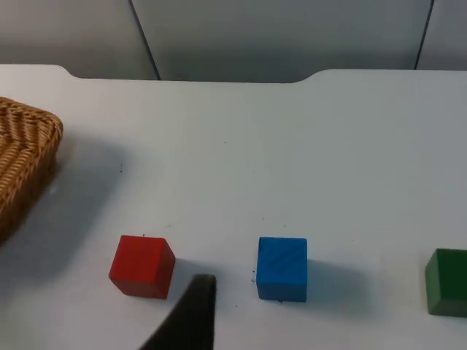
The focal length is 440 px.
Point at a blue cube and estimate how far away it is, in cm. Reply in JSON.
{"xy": [282, 268], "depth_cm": 43.3}
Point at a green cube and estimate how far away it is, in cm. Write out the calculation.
Location: (446, 292)
Edge pixels: (445, 249), (445, 316)
Size in pixels = 316 - 249 = 67 px
True size ~ 6.7 cm
Distance = focal length * true size / size in pixels = 440 * 6.7 / 67 = 44.0 cm
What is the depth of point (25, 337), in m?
0.483
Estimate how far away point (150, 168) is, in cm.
58.9
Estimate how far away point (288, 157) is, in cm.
57.0
